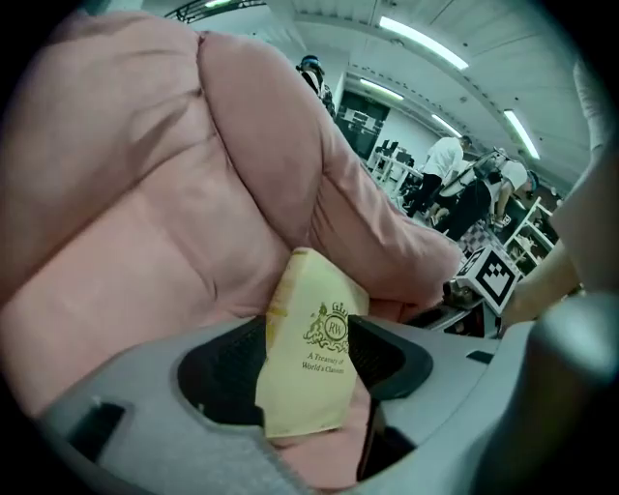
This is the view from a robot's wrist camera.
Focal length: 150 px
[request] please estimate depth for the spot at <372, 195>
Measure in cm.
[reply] 23.0
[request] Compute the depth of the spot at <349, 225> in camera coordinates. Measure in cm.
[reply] 22.7
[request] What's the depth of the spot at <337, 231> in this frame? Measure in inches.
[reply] 9.1
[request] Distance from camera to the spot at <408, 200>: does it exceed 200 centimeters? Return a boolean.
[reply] True
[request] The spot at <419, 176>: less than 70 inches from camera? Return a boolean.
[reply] False
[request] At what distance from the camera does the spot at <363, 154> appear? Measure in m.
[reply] 5.324
